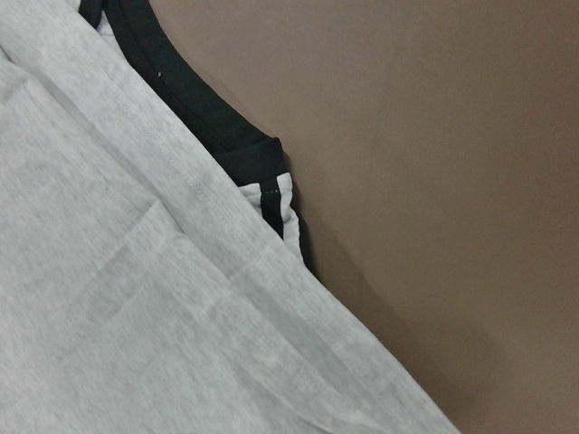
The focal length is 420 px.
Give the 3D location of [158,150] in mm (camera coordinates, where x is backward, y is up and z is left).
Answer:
(-248, 39, 78)

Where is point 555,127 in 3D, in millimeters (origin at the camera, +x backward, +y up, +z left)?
(-200, 42, -127)

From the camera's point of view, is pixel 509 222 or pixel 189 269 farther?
pixel 189 269

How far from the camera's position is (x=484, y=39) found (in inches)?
8.24

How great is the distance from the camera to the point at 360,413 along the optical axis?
208 millimetres

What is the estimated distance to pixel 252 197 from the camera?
0.765ft

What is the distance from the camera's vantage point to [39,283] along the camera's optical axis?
0.263 metres

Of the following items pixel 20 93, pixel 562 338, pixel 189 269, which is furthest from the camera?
pixel 20 93

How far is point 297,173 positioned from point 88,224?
0.442 feet

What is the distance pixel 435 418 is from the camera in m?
0.200

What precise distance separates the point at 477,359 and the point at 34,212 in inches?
10.68

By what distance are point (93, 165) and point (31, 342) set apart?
119 mm

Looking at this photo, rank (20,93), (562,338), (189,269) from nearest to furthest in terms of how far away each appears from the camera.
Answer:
(562,338)
(189,269)
(20,93)

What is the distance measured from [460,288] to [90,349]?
21.6 cm

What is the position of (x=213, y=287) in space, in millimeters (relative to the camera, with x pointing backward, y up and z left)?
(-237, -41, 44)

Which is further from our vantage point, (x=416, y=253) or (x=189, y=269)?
(x=189, y=269)

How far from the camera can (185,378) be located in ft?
0.779

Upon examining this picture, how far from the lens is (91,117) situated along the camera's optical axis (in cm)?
26.0

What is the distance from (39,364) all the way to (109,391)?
52mm

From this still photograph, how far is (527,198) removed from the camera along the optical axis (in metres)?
0.201

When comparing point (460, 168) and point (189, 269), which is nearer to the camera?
point (460, 168)

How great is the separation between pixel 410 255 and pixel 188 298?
0.411 ft

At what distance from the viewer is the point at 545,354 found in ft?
0.644
